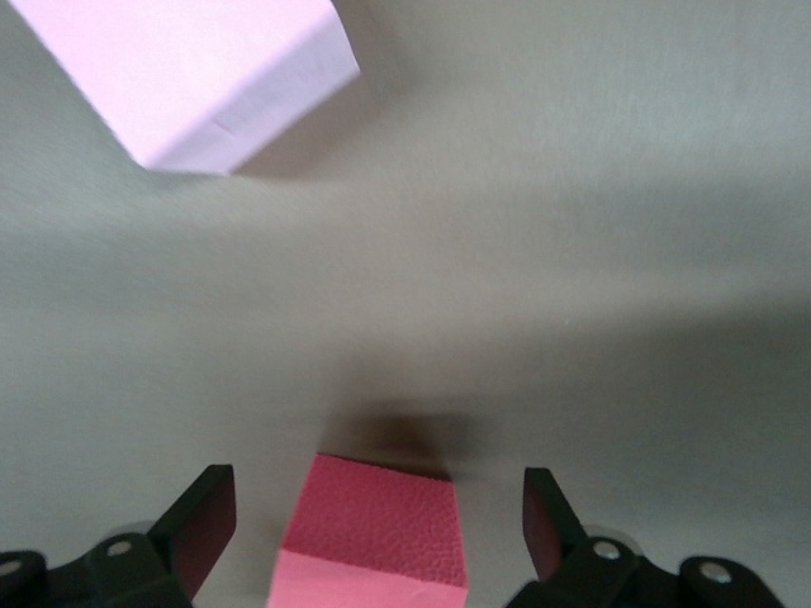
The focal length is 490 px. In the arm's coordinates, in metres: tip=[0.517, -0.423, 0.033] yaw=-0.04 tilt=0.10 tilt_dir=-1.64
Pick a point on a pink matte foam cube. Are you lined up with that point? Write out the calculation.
Pink matte foam cube: pixel (373, 537)
Where the gripper would land: (385, 439)
Offset right in the image ~ -0.002 m
Offset up in the image ~ -0.014 m
Image right, in the arm's axes = (cos(yaw), sin(yaw)) = (cos(-0.04), sin(-0.04)) = (0.999, -0.040)
Image up, in the arm's axes = (-sin(yaw), cos(yaw)) = (0.040, 0.999)
Move = offset right * image right + offset up * image up = -0.002 * (0.999, -0.040) + (-0.014) * (0.040, 0.999) = (-0.003, -0.014) m
Goal = tip + move = (0.517, -0.423) + (-0.003, -0.014) = (0.514, -0.437) m
Distance to move = sqrt((-0.003)**2 + (-0.014)**2) = 0.014 m
Lined up (within 0.02 m)? 0.014 < 0.02, so yes
